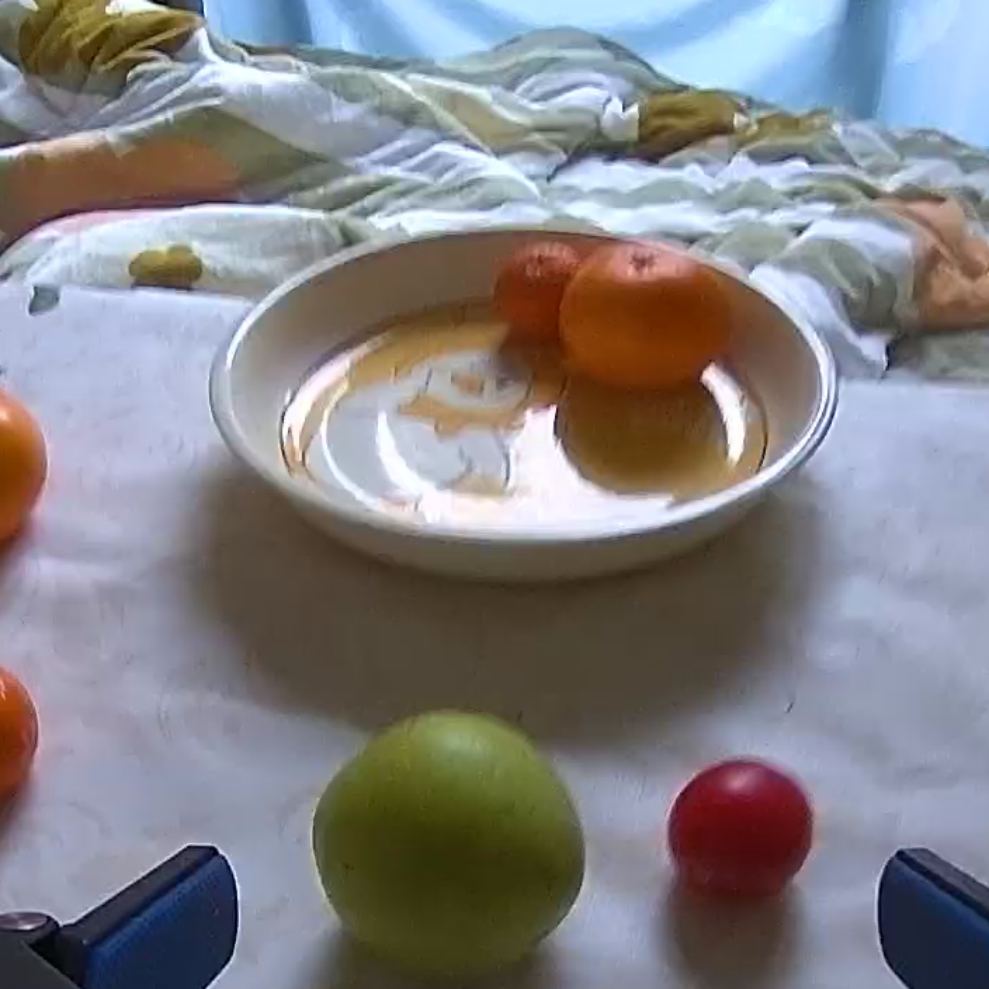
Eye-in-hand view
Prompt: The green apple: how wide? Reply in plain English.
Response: Around 50 mm, I'd say.

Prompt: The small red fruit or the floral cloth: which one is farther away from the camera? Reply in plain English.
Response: the floral cloth

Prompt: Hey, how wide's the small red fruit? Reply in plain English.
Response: I'd put it at 31 mm.

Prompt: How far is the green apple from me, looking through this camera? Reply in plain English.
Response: About 184 mm.

